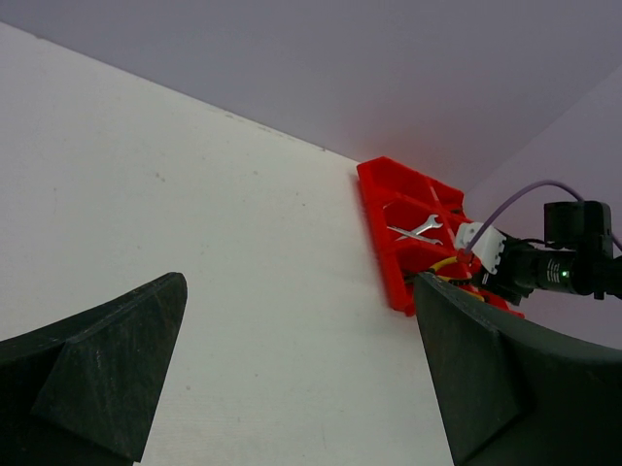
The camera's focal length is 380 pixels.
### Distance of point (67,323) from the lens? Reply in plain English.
Depth: 9.3 cm.

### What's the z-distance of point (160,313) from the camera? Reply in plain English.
It's about 12.7 cm away.

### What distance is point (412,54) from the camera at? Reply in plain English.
The depth is 72.4 cm.

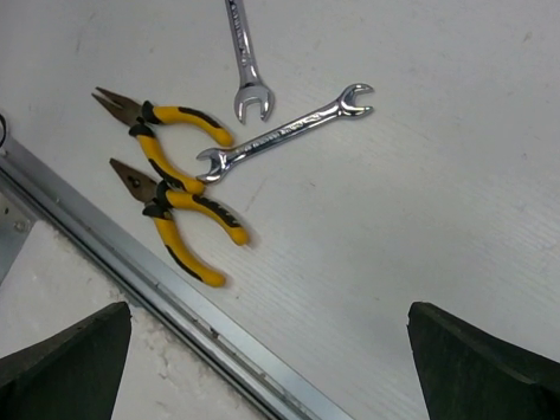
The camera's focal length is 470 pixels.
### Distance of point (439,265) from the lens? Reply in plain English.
Depth: 29.3 cm.

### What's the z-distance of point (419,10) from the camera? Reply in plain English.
It's about 33.3 cm away.

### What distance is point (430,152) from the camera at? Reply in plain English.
The depth is 31.0 cm.

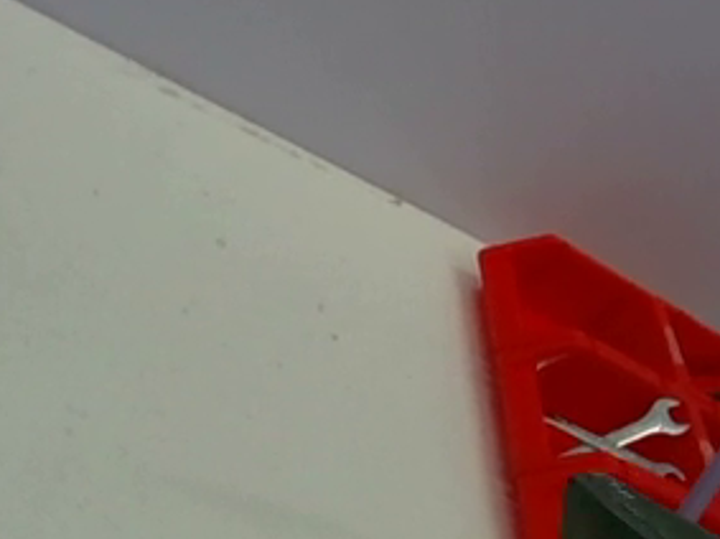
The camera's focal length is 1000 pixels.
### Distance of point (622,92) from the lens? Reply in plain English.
Depth: 85.3 cm.

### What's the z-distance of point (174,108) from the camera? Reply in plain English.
It's about 78.3 cm away.

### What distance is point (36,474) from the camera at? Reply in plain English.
The depth is 50.0 cm.

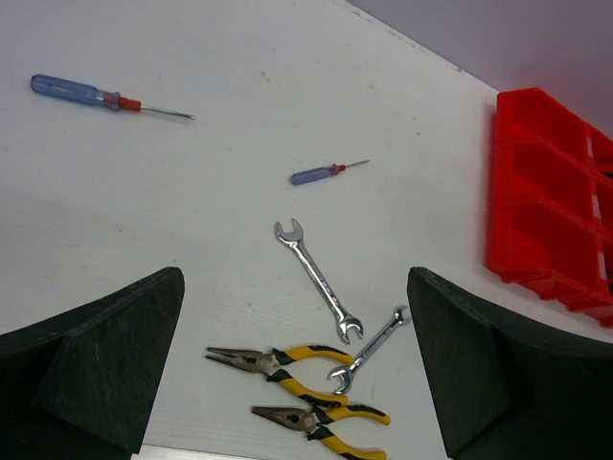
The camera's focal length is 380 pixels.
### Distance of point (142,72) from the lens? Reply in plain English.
Depth: 44.1 cm.

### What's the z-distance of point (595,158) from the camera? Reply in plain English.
It's about 75.4 cm away.

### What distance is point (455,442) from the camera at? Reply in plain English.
The depth is 10.4 cm.

